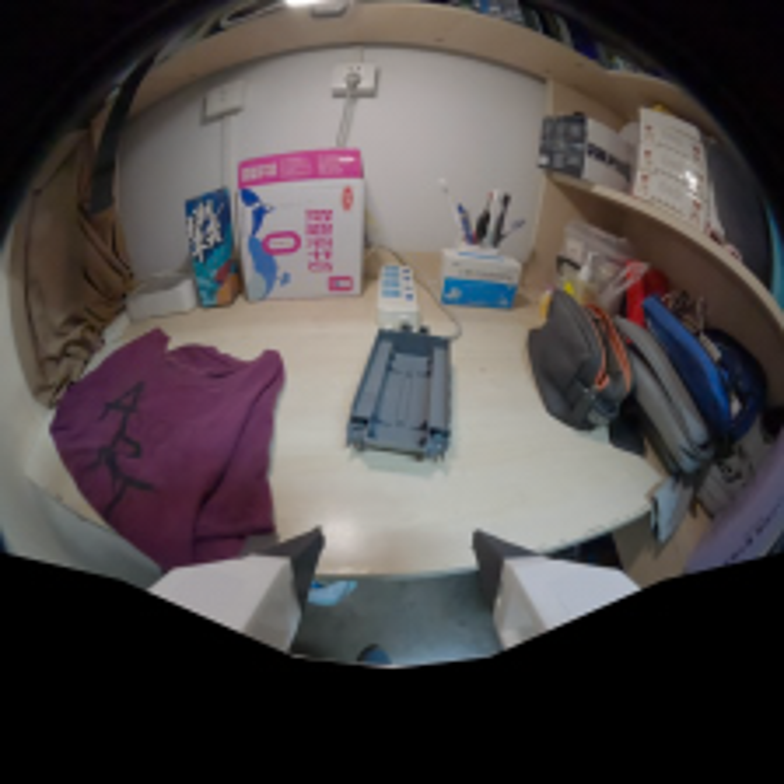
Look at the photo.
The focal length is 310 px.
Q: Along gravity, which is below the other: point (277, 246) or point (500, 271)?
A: Point (500, 271)
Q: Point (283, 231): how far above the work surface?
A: Around 13.7 cm
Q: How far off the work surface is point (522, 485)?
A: Around 0.0 cm
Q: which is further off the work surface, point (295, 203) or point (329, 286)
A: Point (295, 203)
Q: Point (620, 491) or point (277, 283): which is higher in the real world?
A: Point (277, 283)
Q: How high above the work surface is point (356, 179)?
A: Around 22.4 cm
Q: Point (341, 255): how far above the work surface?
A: Around 8.5 cm
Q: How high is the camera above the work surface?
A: Around 24.3 cm
